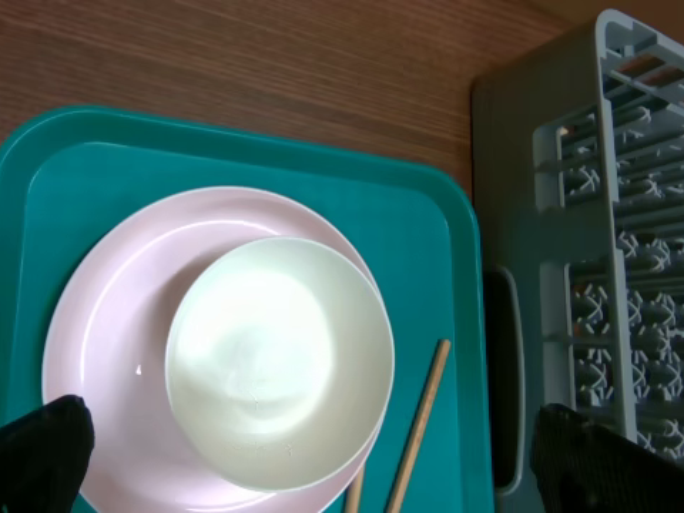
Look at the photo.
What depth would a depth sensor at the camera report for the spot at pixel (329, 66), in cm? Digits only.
32.5
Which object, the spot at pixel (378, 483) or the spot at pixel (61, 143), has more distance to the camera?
spot at pixel (378, 483)
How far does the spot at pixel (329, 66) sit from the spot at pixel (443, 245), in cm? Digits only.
15.3
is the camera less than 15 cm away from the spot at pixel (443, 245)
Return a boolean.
False
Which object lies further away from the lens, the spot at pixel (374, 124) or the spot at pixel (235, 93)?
spot at pixel (374, 124)
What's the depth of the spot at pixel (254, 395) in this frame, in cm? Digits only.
25.6
